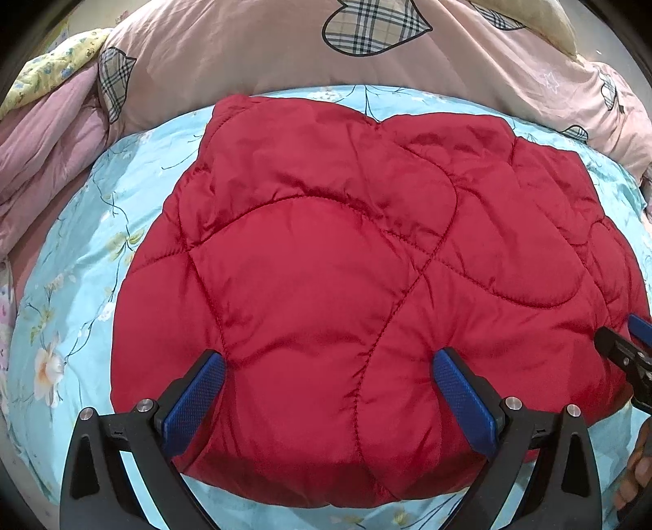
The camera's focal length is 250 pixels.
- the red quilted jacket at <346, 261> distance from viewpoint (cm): 12
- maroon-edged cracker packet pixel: no maroon-edged cracker packet in view
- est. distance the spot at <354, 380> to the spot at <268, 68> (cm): 51
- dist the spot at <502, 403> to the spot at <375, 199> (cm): 11
